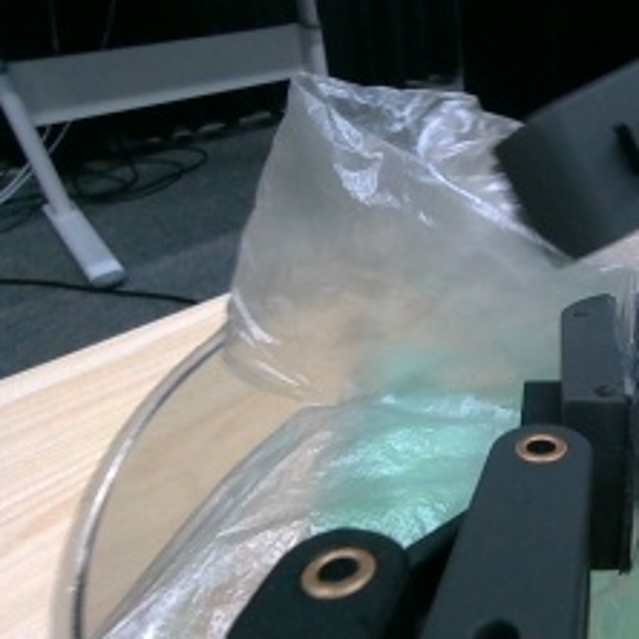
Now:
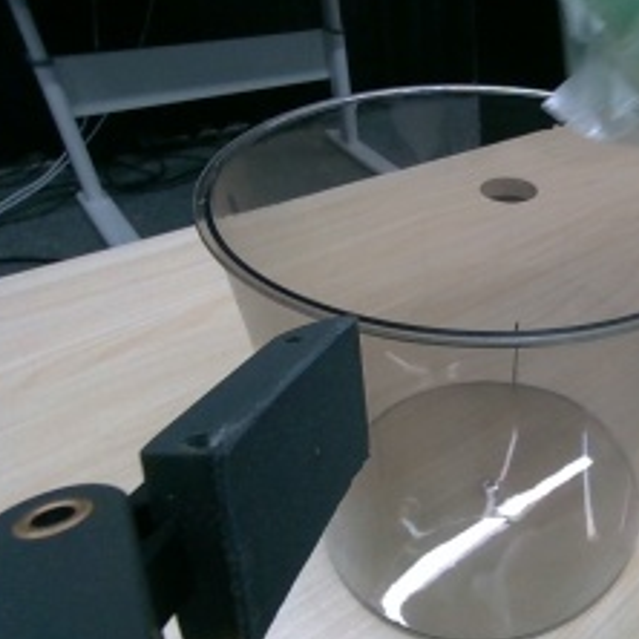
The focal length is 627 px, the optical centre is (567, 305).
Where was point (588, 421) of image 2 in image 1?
out of view
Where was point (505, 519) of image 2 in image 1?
out of view
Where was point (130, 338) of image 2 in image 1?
[64, 498]
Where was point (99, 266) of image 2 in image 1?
[29, 389]
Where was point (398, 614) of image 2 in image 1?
out of view
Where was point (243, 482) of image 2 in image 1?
on the gripper
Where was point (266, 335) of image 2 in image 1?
out of view
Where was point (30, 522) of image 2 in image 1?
on the gripper
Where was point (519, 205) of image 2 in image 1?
hidden
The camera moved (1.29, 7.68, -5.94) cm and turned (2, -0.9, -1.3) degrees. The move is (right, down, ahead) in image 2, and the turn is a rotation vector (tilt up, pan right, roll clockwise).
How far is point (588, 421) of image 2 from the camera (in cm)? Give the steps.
Same point in image 1: out of view, so can't triangulate
Depth ≈ 16.2 cm
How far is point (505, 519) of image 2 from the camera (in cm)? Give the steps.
Same point in image 1: out of view, so can't triangulate
Depth ≈ 18.4 cm
